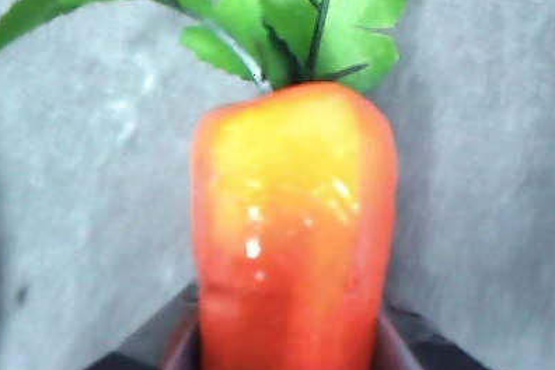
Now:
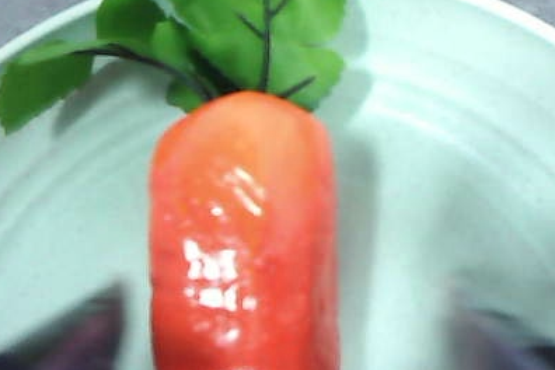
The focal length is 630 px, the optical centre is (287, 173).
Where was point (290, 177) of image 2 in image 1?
moved
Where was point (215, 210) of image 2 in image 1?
moved
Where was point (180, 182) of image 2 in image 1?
moved
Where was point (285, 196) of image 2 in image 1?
moved
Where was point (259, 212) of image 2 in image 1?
moved
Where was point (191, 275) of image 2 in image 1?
moved
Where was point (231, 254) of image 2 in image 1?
moved
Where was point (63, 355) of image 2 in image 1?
on the gripper
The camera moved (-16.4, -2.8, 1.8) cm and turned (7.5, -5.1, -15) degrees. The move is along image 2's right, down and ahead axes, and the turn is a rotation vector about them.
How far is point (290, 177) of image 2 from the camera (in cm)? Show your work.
Same point in image 1: it moved, so can't triangulate
Depth by eye ≈ 11.7 cm
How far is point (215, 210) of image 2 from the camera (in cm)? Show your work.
Same point in image 1: it moved, so can't triangulate
Depth by eye ≈ 11.4 cm
